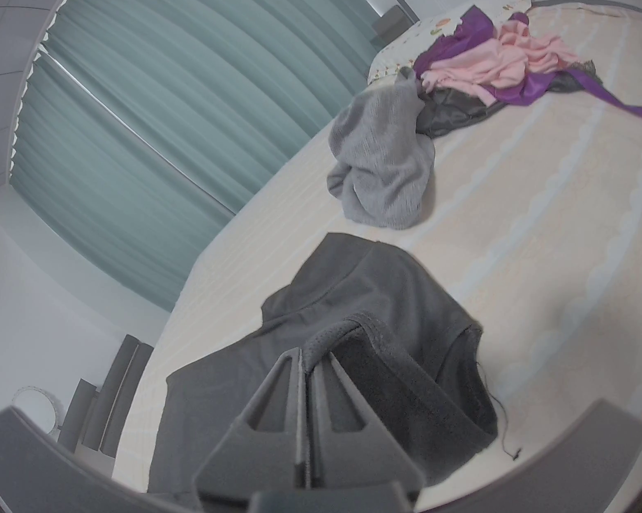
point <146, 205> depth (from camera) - 135 cm
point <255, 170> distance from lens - 137 cm
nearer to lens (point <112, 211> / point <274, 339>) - point <274, 339>
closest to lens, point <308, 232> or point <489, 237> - point <489, 237>
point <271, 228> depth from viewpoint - 56 cm
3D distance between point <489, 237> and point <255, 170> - 147 cm
